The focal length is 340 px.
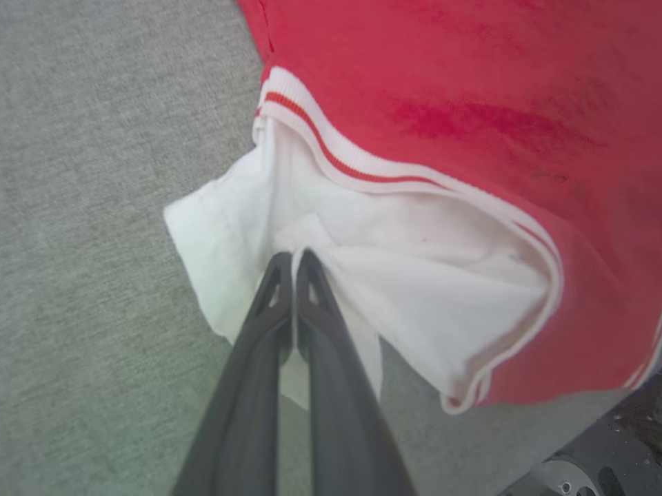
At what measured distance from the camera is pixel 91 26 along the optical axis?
0.11 metres

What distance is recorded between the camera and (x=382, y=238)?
0.12m

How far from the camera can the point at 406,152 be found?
124 millimetres

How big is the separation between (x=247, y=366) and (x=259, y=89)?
9.8 centimetres

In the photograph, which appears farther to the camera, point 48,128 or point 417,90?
point 417,90

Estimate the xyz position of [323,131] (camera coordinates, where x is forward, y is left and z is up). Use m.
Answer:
(0.116, 0.003, 0.041)

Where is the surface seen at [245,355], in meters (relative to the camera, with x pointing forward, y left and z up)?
(0.068, 0.017, -0.022)

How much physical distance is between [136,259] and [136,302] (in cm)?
1.3

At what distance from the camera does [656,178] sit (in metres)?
0.15

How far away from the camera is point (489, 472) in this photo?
124 mm

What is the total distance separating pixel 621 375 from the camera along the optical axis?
0.14 meters

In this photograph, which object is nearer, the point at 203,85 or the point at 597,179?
the point at 203,85

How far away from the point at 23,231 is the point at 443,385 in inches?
5.73

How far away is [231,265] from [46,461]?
0.08m

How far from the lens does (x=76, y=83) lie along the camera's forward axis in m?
0.10

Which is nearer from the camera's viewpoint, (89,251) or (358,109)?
(89,251)

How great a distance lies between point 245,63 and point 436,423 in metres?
0.15

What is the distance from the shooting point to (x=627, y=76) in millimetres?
162

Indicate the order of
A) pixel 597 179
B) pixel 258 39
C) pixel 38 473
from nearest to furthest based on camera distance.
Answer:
pixel 38 473
pixel 258 39
pixel 597 179

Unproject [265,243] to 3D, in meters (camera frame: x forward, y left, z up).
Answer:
(0.107, 0.021, 0.002)

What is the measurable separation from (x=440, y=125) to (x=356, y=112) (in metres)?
0.03

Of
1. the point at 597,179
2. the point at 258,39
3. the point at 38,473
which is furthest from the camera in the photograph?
the point at 597,179

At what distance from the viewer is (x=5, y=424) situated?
0.09m
